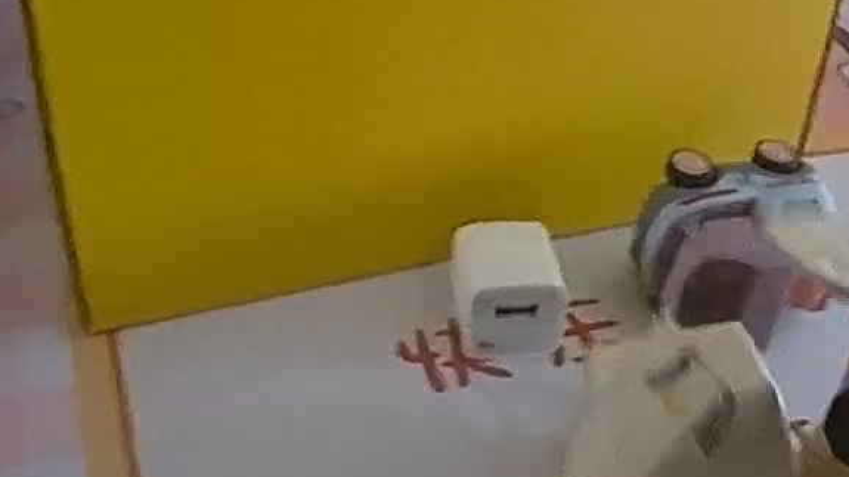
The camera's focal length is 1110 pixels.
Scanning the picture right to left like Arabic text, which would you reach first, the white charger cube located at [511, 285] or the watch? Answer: the watch
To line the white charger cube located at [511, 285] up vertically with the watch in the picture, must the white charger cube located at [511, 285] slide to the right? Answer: yes
